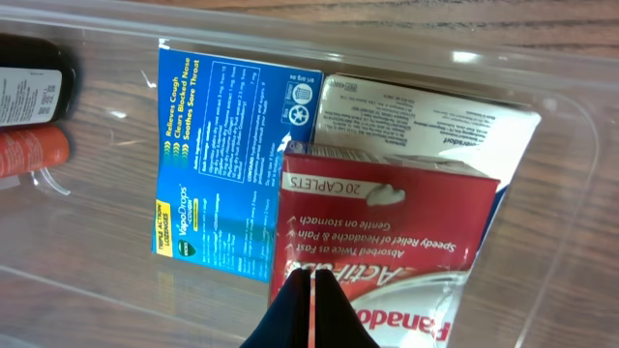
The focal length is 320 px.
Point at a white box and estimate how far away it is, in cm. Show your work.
Location: (426, 112)
Edge pixels: (319, 110), (521, 153)
Span in pixels = sqrt((521 - 319)^2 + (153 - 110)^2) = 207 px
Real span ≈ 8.0 cm
Distance from the camera = focal length * real span / span in pixels = 320 * 8.0 / 207 = 12.4 cm
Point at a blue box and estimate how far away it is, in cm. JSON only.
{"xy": [222, 154], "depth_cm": 15.1}
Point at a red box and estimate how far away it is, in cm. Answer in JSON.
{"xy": [397, 242], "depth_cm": 10.8}
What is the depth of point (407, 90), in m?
0.120
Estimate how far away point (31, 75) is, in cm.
16.8
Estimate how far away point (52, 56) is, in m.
0.180
